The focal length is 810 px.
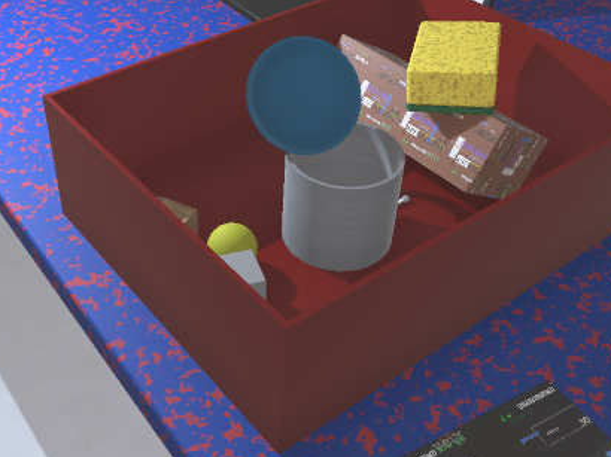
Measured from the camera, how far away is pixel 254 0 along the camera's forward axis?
0.992m

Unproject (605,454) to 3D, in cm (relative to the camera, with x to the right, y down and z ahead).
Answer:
(16.5, 12.5, 47.0)

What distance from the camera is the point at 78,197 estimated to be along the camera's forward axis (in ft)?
2.088

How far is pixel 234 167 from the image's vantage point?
0.746 meters

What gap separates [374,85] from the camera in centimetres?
72.6

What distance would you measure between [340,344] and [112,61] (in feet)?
1.727

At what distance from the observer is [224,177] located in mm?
733

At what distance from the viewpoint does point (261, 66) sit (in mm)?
622

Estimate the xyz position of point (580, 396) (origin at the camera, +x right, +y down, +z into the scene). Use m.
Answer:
(0.186, 0.115, 0.576)

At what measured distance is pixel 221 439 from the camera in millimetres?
527

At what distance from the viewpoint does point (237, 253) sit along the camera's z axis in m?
0.605

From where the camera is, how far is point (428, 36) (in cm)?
70.3

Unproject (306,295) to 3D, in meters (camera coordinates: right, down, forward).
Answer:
(0.000, 0.052, 0.627)
